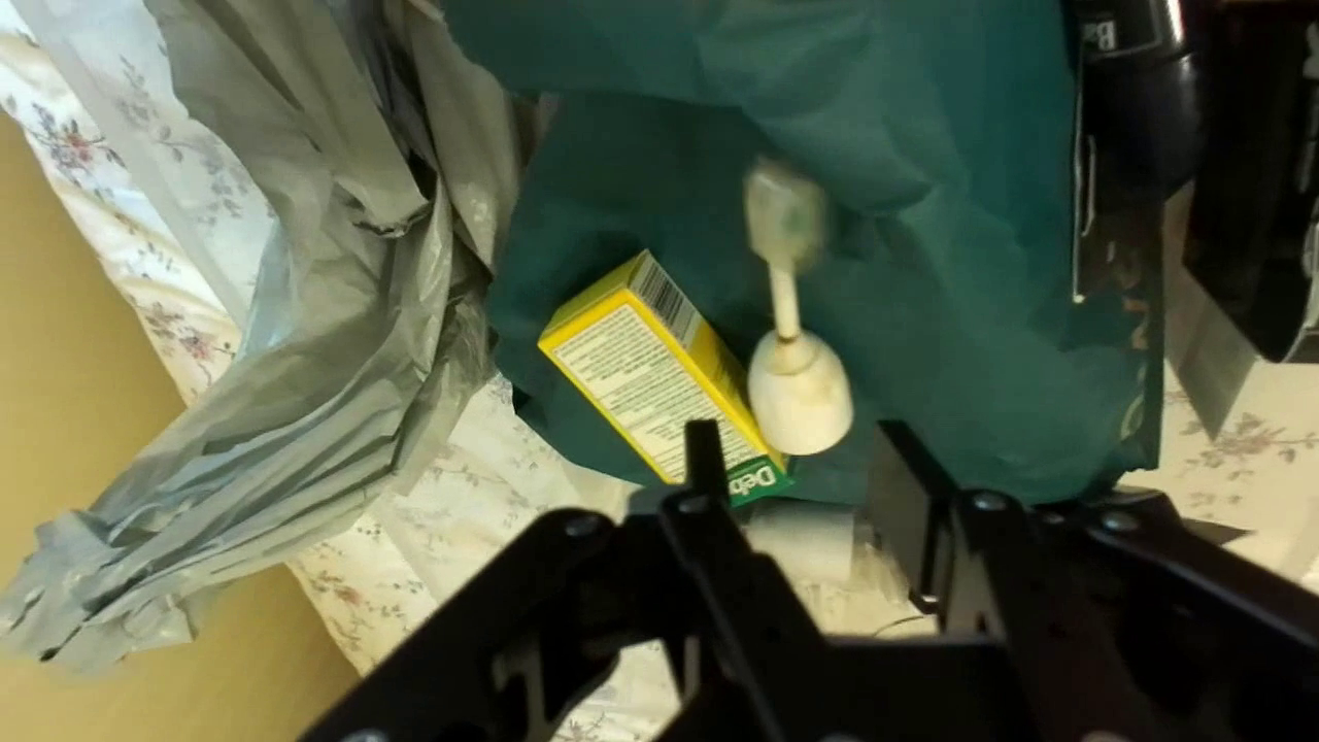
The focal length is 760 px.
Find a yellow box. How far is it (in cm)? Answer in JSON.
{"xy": [630, 341], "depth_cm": 26.8}
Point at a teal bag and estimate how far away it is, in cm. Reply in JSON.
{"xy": [909, 96], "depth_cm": 17.1}
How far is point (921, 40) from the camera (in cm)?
17.0
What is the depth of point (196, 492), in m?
0.25
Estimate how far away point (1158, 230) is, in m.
0.27
